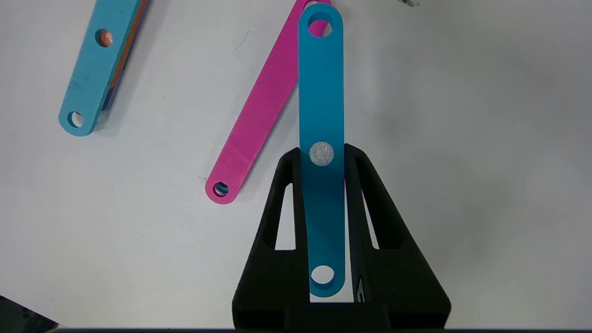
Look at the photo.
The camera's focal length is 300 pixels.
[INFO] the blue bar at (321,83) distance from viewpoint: 123 mm
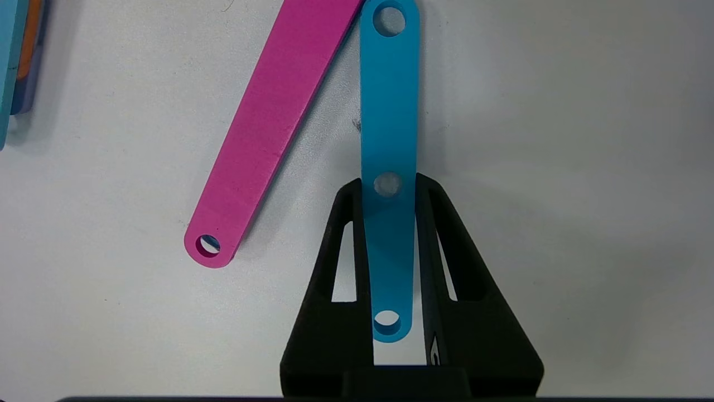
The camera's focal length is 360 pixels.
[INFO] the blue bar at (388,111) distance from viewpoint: 116 mm
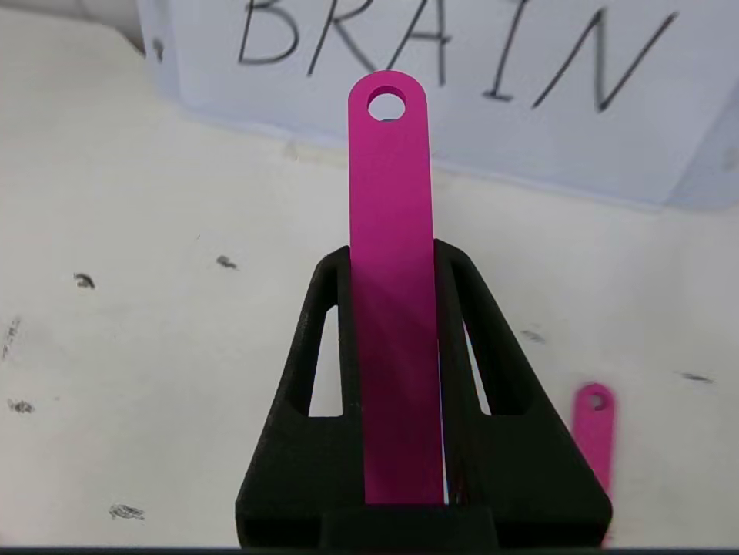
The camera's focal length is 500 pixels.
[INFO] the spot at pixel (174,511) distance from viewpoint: 238 mm
